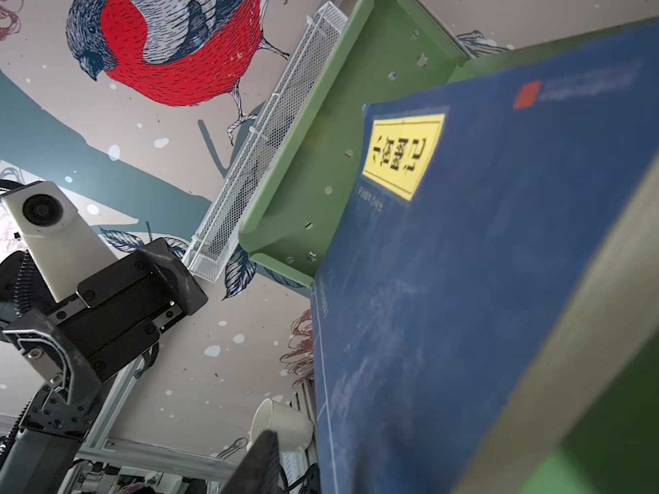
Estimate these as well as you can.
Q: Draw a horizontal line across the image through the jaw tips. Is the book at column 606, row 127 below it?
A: No.
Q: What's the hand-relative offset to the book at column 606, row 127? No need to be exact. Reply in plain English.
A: To get to the book at column 606, row 127: 1 in to the right, 3 in up and 1 in back.
